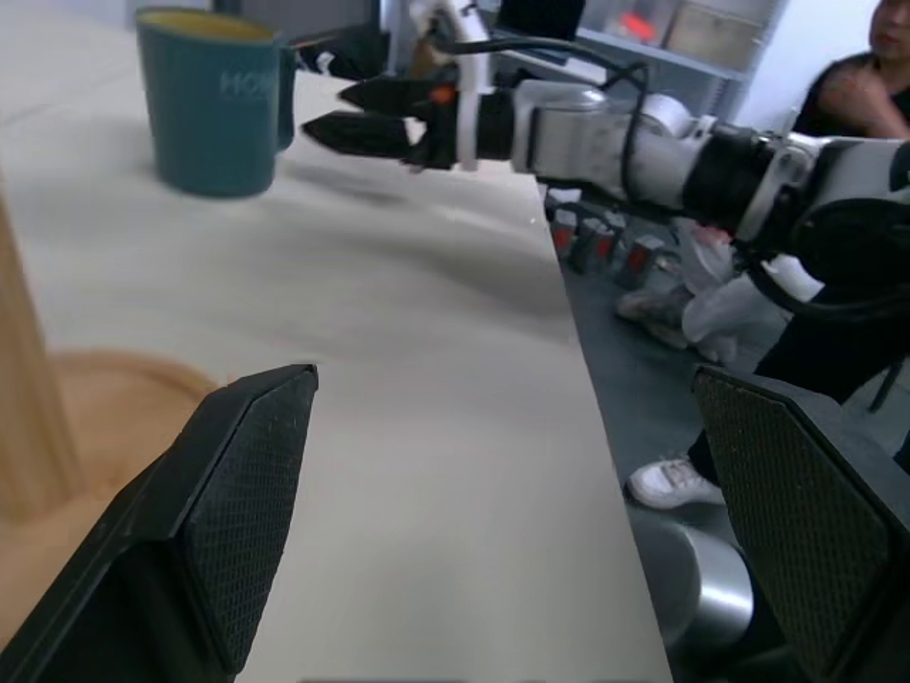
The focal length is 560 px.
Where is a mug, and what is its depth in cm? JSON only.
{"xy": [219, 71], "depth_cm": 31.7}
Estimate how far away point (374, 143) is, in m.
0.40
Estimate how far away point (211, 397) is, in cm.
7.8
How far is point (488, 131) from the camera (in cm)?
37.2
